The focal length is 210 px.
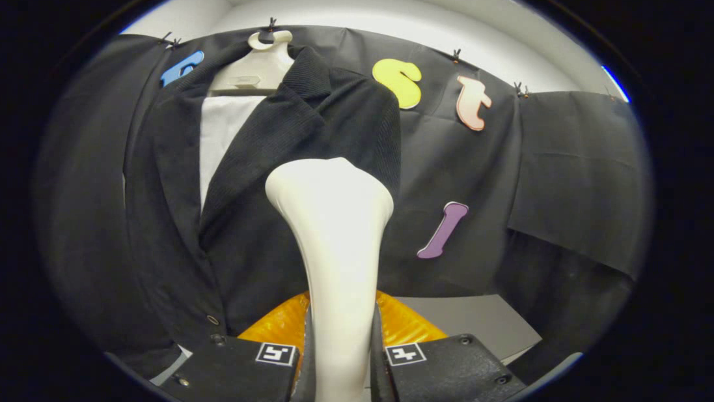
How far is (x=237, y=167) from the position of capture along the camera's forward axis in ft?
0.56

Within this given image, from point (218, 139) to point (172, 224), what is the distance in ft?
0.41

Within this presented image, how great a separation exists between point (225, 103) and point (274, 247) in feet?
0.66

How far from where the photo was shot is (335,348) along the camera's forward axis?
0.09 meters

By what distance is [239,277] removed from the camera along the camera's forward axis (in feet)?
0.64

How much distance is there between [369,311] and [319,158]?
0.17 m

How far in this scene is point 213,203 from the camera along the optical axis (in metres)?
0.17

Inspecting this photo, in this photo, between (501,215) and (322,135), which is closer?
(322,135)

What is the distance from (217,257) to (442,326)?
0.46 m

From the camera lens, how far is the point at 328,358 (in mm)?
82

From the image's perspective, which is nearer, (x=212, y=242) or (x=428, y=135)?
(x=212, y=242)

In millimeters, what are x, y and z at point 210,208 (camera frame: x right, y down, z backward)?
(-141, 7, -167)

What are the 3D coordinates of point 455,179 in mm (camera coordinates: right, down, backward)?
(353, -90, -687)

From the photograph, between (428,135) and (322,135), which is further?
(428,135)

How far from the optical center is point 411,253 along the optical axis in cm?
73.2

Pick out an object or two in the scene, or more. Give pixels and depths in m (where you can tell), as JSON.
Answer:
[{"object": "white garment steamer", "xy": [334, 256], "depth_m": 0.112}, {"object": "dark jacket", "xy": [249, 184], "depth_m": 0.179}, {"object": "white hanger", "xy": [259, 64]}, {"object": "white shirt", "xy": [220, 139], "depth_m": 0.186}]

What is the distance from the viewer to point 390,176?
219 mm

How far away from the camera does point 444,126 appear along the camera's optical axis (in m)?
0.64
